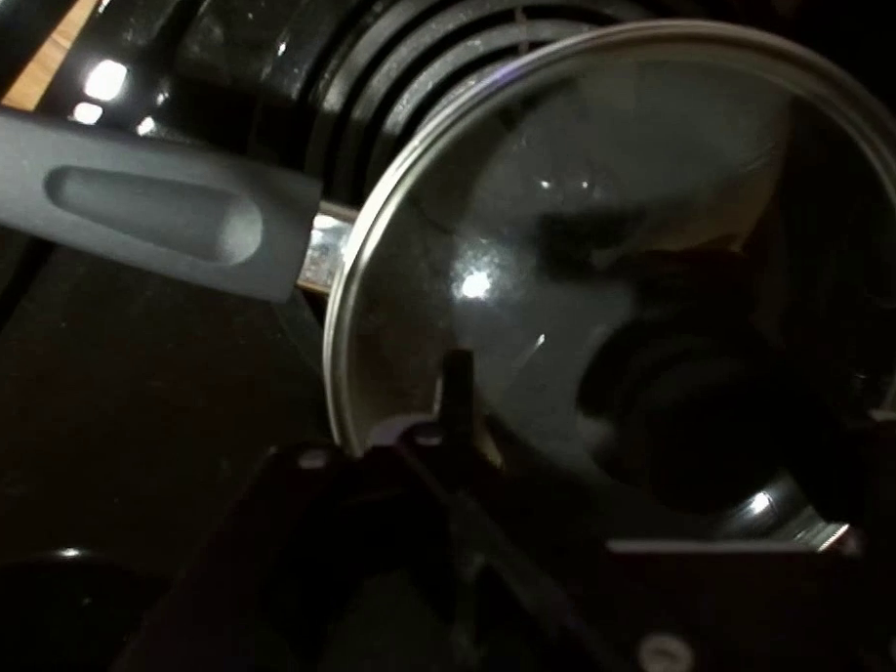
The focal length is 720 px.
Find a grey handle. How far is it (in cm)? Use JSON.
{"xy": [196, 214], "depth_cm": 18.4}
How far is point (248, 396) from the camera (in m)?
0.309
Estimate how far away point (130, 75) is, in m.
0.259
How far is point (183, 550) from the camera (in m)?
0.331
